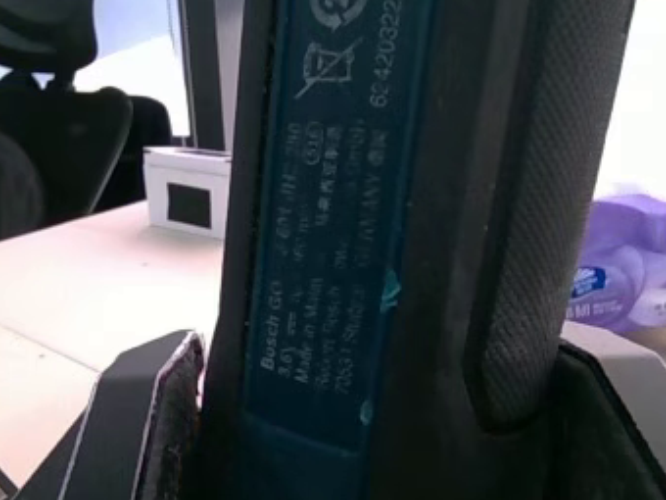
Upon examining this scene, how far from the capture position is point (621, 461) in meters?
0.066

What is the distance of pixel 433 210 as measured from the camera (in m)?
0.066

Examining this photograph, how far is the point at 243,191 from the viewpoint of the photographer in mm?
73

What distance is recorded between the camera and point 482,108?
65mm

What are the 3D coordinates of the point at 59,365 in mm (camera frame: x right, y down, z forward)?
(-178, 74, 479)

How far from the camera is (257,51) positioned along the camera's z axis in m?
0.071

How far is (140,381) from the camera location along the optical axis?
73 mm

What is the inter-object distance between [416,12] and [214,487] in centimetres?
5.0

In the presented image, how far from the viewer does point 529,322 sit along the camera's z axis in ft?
0.233

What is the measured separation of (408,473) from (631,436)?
20 mm

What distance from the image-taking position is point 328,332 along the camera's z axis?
70 mm

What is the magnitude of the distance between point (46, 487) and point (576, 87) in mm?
56

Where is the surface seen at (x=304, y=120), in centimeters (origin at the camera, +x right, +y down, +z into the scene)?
(-0.3, -1.1, 6.8)

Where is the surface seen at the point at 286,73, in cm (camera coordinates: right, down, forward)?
(-0.4, -1.5, 6.9)

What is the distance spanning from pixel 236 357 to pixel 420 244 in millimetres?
22

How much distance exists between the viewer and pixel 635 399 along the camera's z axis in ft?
0.231

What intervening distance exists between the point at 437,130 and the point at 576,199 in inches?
0.60

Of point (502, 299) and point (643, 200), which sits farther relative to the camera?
point (643, 200)

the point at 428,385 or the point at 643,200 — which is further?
the point at 643,200
